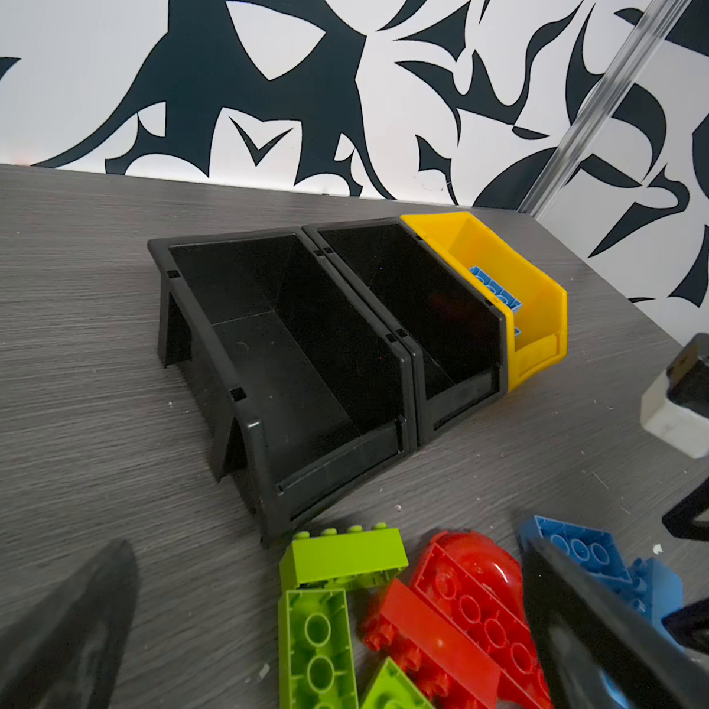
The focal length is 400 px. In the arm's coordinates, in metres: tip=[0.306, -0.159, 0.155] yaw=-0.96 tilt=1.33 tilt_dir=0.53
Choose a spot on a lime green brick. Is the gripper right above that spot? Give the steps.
Lime green brick: at (390, 677)
Spot straight below the gripper: (232, 694)
Error right in the image ≈ 0.072 m
Error up in the image ≈ 0.005 m
Image right, in the arm's axes = (cos(yaw), sin(yaw)) = (cos(-0.96), sin(-0.96)) = (0.574, -0.819)
Image up, in the arm's axes = (-sin(yaw), cos(yaw)) = (0.819, 0.574)
Move = error right × image right + error up × image up = 0.072 × (0.574, -0.819) + 0.005 × (0.819, 0.574) = (0.045, -0.056) m
Target = tip + move = (0.306, -0.159) + (0.045, -0.056) = (0.351, -0.215) m
Length of the move = √(0.045² + (-0.056)²) = 0.072 m
Lined up (within 0.02 m)? 0.072 ≥ 0.02, so no
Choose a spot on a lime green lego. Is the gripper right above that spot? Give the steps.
Lime green lego: at (316, 646)
Spot straight below the gripper: (232, 694)
Error right in the image ≈ 0.034 m
Error up in the image ≈ 0.014 m
Image right, in the arm's axes = (cos(yaw), sin(yaw)) = (cos(-0.96), sin(-0.96)) = (0.574, -0.819)
Image up, in the arm's axes = (-sin(yaw), cos(yaw)) = (0.819, 0.574)
Move = error right × image right + error up × image up = 0.034 × (0.574, -0.819) + 0.014 × (0.819, 0.574) = (0.031, -0.020) m
Target = tip + move = (0.306, -0.159) + (0.031, -0.020) = (0.337, -0.179) m
Length of the move = √(0.031² + (-0.020)²) = 0.037 m
Lined up (within 0.02 m)? 0.037 ≥ 0.02, so no
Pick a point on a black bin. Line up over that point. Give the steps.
Black bin: at (296, 367)
Spot straight below the gripper: (232, 694)
Error right in the image ≈ 0.020 m
Error up in the image ≈ 0.195 m
Image right, in the arm's axes = (cos(yaw), sin(yaw)) = (cos(-0.96), sin(-0.96)) = (0.574, -0.819)
Image up, in the arm's axes = (-sin(yaw), cos(yaw)) = (0.819, 0.574)
Move = error right × image right + error up × image up = 0.020 × (0.574, -0.819) + 0.195 × (0.819, 0.574) = (0.171, 0.096) m
Target = tip + move = (0.306, -0.159) + (0.171, 0.096) = (0.477, -0.063) m
Length of the move = √(0.171² + 0.096²) = 0.196 m
Lined up before moving (within 0.02 m)? 0.196 ≥ 0.02, so no
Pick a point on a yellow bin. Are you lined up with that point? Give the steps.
Yellow bin: at (458, 234)
Spot straight below the gripper: (232, 694)
Error right in the image ≈ 0.193 m
Error up in the image ≈ 0.387 m
Image right, in the arm's axes = (cos(yaw), sin(yaw)) = (cos(-0.96), sin(-0.96)) = (0.574, -0.819)
Image up, in the arm's axes = (-sin(yaw), cos(yaw)) = (0.819, 0.574)
Move = error right × image right + error up × image up = 0.193 × (0.574, -0.819) + 0.387 × (0.819, 0.574) = (0.428, 0.064) m
Target = tip + move = (0.306, -0.159) + (0.428, 0.064) = (0.734, -0.095) m
Length of the move = √(0.428² + 0.064²) = 0.433 m
Lined up (within 0.02 m)? 0.433 ≥ 0.02, so no
